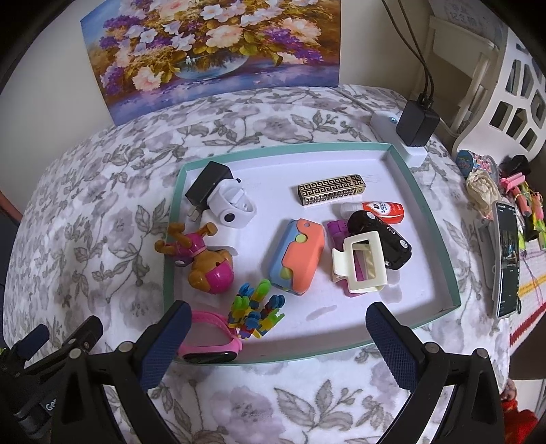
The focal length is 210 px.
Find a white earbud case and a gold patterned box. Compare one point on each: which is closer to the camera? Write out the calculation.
White earbud case: at (232, 207), depth ≈ 18.2 cm
Gold patterned box: at (331, 193), depth ≈ 22.7 cm
Depths: 18.2 < 22.7
Closer to the camera: white earbud case
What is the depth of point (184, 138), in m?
0.310
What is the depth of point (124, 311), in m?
0.193
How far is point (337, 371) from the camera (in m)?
0.163
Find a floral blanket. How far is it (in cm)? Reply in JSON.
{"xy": [102, 212], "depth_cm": 26.0}
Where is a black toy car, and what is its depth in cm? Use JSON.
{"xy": [386, 239], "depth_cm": 18.4}
